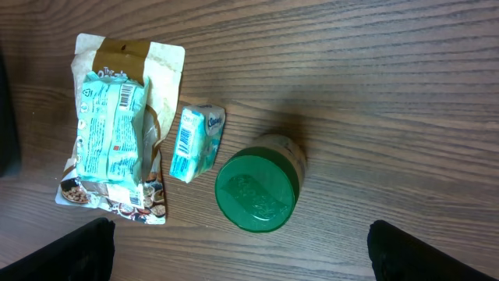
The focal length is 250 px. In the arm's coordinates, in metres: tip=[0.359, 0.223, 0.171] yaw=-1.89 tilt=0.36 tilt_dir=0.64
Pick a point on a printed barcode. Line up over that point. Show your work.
Printed barcode: pixel (127, 88)
Where the gripper would land: (298, 136)
Error right in the image ≈ -0.183 m
Error up in the image ≈ 0.048 m
Image right, in the arm's axes = (cos(yaw), sin(yaw)) = (cos(-1.89), sin(-1.89)) = (-0.314, -0.949)
Image up, in the arm's axes = (-sin(yaw), cos(yaw)) = (0.949, -0.314)
Move = error right × image right + error up × image up = -0.183 × (-0.314, -0.949) + 0.048 × (0.949, -0.314) = (0.103, 0.159) m
Goal = tip + move = (0.359, 0.223) + (0.103, 0.159) = (0.462, 0.382) m
Distance to move = √(0.103² + 0.159²) = 0.189 m
Lined up already (within 0.02 m)? 0.189 ≥ 0.02, so no
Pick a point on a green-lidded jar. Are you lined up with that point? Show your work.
Green-lidded jar: pixel (259, 183)
Where the gripper would land: (298, 136)
Error right in the image ≈ -0.019 m
Error up in the image ≈ -0.020 m
Image right, in the arm's axes = (cos(yaw), sin(yaw)) = (cos(-1.89), sin(-1.89)) = (-0.314, -0.949)
Image up, in the arm's axes = (-sin(yaw), cos(yaw)) = (0.949, -0.314)
Move = error right × image right + error up × image up = -0.019 × (-0.314, -0.949) + (-0.020) × (0.949, -0.314) = (-0.013, 0.024) m
Goal = tip + move = (0.359, 0.223) + (-0.013, 0.024) = (0.346, 0.247) m
Distance to move = √((-0.013)² + 0.024²) = 0.027 m
Lined up (within 0.02 m)? 0.027 ≥ 0.02, so no
